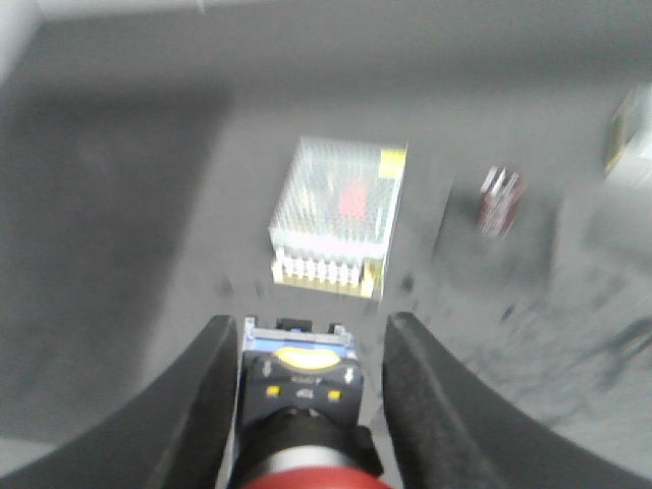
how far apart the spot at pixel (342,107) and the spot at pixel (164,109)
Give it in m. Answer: 0.213
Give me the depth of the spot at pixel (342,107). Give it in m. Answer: 0.574
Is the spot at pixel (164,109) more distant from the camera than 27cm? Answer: Yes.
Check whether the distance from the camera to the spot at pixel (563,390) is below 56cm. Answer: Yes.
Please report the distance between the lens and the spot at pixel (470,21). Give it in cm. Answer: 65.4
